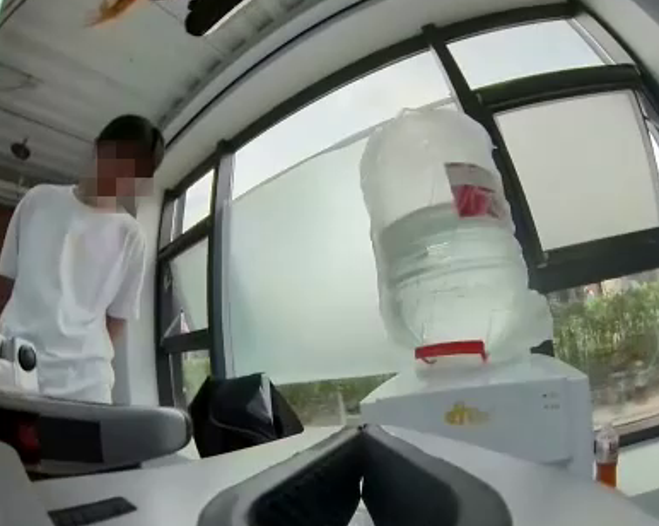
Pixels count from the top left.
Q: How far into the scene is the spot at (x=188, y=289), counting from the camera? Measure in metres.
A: 2.096 metres
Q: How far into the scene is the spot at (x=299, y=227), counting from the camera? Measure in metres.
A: 1.474 metres
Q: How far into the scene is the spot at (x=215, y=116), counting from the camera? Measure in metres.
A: 1.806 metres
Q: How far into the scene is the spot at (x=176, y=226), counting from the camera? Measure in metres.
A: 2.423 metres
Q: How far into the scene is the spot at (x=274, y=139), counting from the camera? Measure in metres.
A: 1.814 metres
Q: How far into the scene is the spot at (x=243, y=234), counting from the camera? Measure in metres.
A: 1.750 metres
